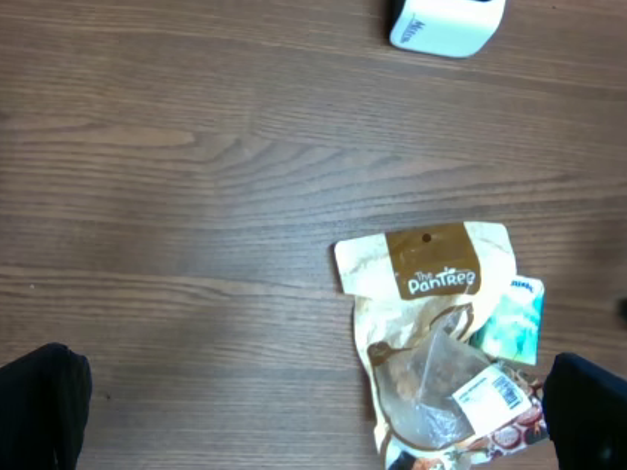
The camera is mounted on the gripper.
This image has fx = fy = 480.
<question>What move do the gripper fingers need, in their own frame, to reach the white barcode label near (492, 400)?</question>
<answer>Looks like 139mm to the right, 224mm down and 193mm forward.</answer>
